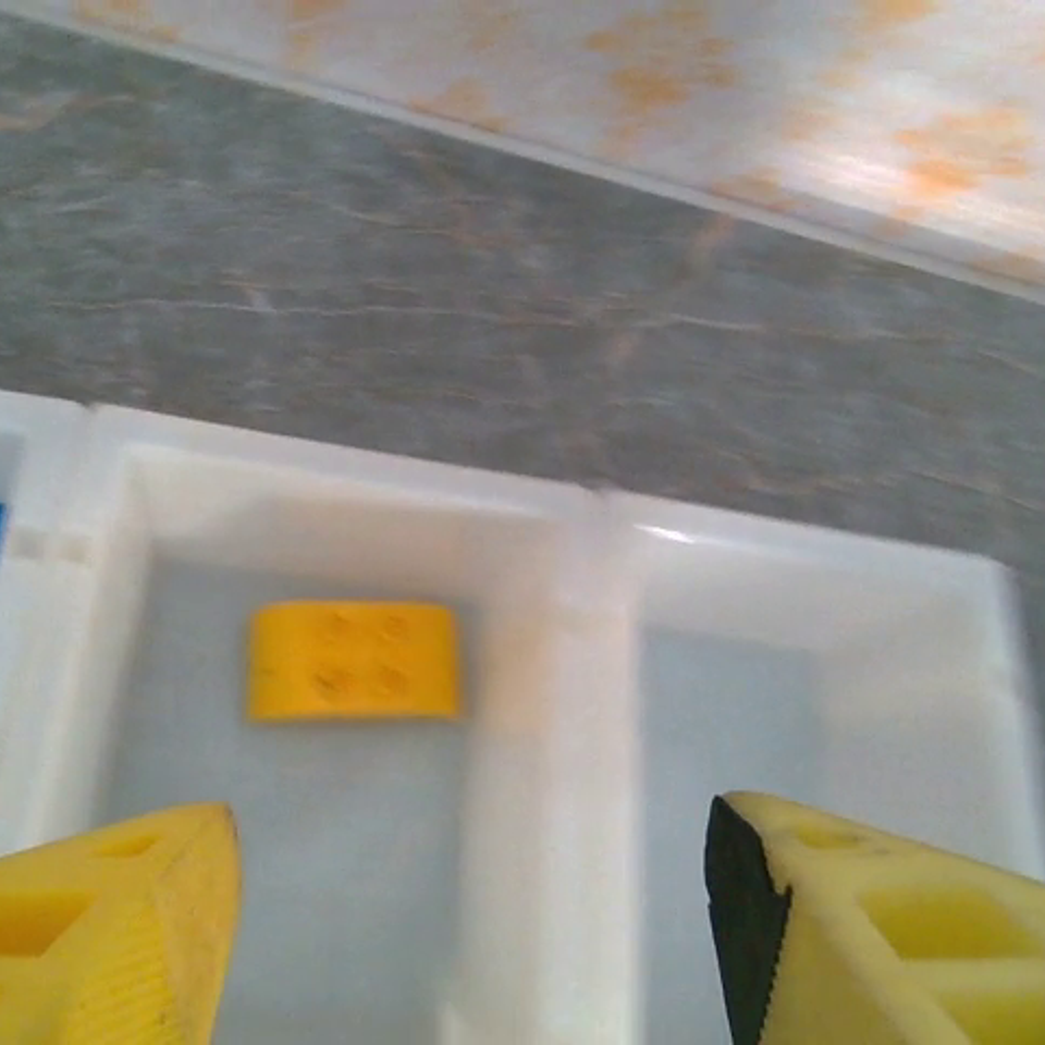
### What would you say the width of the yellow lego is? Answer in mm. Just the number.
33

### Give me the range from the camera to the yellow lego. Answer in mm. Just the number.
241

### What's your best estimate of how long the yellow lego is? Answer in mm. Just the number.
61

